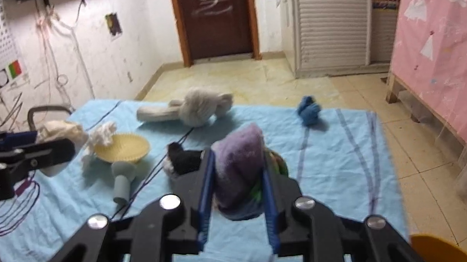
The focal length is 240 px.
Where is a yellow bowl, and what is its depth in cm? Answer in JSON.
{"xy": [127, 147], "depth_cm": 28.6}
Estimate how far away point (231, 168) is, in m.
0.104
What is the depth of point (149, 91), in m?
2.310
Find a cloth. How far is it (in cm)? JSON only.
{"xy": [339, 162], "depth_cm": 24.7}
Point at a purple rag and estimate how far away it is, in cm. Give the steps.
Location: (239, 154)
Edge pixels: (215, 168), (264, 165)
Span in the image = sqrt((264 - 215)^2 + (168 - 165)^2) = 49 px
True span: about 2.2 cm
Distance = focal length * true span / span in the image = 240 * 2.2 / 49 = 10.8 cm
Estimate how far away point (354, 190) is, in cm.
21.4
